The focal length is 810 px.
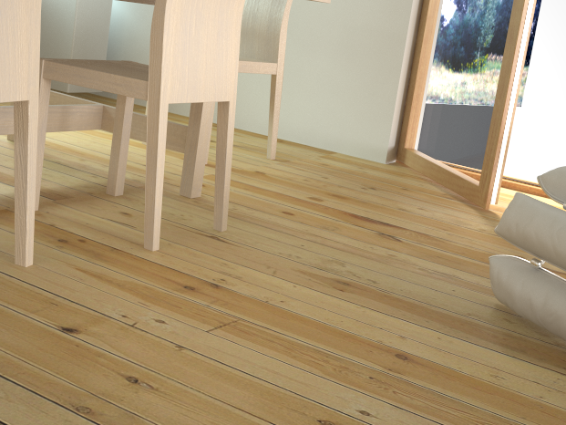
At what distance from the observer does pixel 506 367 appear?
5.71 feet

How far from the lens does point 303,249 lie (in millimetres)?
2364

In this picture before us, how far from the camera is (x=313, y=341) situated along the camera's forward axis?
172cm

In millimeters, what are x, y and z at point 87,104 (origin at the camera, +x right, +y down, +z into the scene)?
(-707, -391, 2910)

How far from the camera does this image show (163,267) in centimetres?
203

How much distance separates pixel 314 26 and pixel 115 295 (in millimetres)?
2593

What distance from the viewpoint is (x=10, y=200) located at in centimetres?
241

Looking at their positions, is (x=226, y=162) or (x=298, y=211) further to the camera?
(x=298, y=211)

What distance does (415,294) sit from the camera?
2.12m

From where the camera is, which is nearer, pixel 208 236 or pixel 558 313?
pixel 558 313

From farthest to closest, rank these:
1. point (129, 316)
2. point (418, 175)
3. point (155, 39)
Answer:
point (418, 175) → point (155, 39) → point (129, 316)

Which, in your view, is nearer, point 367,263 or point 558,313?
point 558,313

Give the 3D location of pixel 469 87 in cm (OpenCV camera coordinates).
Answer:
(80, -53, 341)

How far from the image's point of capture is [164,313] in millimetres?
1753

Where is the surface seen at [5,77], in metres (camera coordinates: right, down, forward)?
(-0.60, -0.29, 1.72)

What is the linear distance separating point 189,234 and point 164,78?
495 millimetres

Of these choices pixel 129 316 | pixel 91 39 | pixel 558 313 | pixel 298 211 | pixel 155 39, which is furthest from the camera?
pixel 91 39

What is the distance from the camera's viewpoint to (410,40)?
389cm

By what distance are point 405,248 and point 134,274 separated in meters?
0.93

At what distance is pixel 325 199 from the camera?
3040 mm

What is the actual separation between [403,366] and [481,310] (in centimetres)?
48

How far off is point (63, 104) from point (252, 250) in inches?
47.3

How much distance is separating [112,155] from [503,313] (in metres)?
1.31
